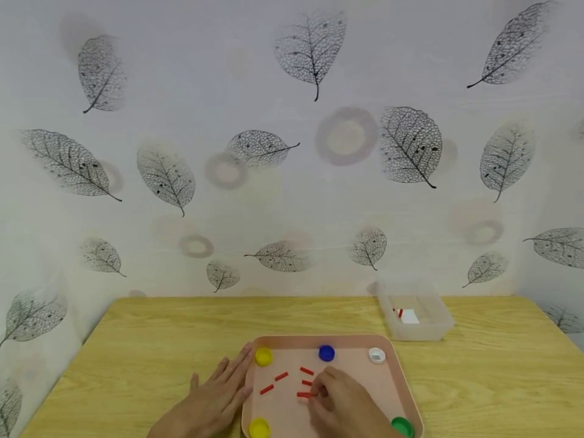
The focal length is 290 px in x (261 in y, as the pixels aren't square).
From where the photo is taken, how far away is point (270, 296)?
0.706 m

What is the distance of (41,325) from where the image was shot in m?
0.506

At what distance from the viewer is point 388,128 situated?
465mm

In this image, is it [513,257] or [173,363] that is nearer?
[173,363]

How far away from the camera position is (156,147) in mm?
469

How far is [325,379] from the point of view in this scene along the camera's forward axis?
1.499 feet

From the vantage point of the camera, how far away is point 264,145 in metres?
0.465

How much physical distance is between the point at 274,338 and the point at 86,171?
499mm

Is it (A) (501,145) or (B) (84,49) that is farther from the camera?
(A) (501,145)

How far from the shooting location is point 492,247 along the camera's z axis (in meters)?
0.616

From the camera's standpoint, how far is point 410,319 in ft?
2.073

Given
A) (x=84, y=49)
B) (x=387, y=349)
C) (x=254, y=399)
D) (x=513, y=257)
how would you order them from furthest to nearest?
(x=513, y=257) > (x=387, y=349) > (x=254, y=399) > (x=84, y=49)

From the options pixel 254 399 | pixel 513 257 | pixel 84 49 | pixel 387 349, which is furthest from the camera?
pixel 513 257

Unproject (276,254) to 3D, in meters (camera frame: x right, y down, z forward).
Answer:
(-0.034, 0.084, 0.614)

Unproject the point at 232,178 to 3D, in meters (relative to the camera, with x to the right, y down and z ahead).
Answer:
(-0.104, -0.079, 0.498)

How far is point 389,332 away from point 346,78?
535mm

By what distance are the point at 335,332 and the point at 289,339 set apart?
0.343 ft

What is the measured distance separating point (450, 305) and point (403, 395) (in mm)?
283

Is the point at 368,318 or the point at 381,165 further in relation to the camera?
the point at 368,318

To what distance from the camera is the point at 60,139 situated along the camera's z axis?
0.461 meters

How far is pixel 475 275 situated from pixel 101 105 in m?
0.807

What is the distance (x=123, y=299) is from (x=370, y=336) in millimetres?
583

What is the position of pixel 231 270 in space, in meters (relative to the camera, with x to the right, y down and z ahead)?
(-0.138, 0.129, 0.644)
